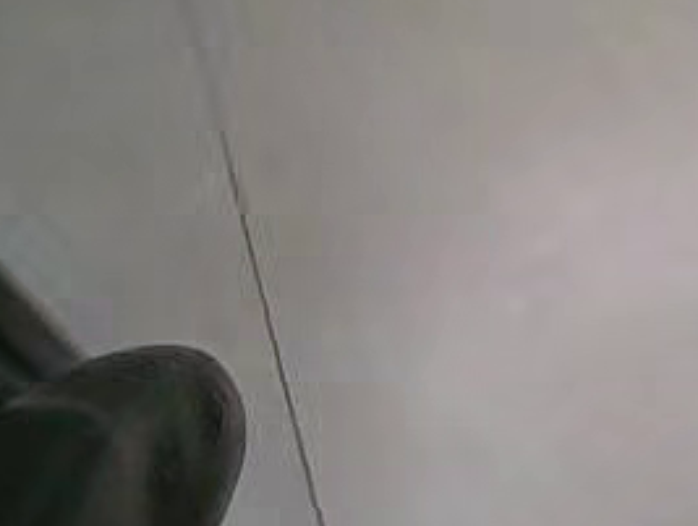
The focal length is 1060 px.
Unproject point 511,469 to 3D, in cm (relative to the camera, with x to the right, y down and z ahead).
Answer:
(10.5, 13.3, 66.9)

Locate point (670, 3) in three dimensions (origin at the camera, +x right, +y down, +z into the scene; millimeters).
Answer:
(248, -199, 803)

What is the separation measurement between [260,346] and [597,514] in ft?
0.792

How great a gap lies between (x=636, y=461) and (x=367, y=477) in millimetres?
177

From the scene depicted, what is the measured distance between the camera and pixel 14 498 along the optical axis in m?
0.070

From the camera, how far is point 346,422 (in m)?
0.673

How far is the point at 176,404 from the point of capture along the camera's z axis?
0.301ft

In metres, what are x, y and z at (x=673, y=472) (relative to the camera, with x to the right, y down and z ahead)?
(0.214, 0.138, 0.674)

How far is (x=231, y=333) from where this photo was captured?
0.683 m

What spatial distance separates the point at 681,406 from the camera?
2.262 ft

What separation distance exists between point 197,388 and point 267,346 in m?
0.588

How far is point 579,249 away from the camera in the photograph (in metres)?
0.726

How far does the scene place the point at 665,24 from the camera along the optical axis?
797mm

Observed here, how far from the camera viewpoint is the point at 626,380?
0.693m

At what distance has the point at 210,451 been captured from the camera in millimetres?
98
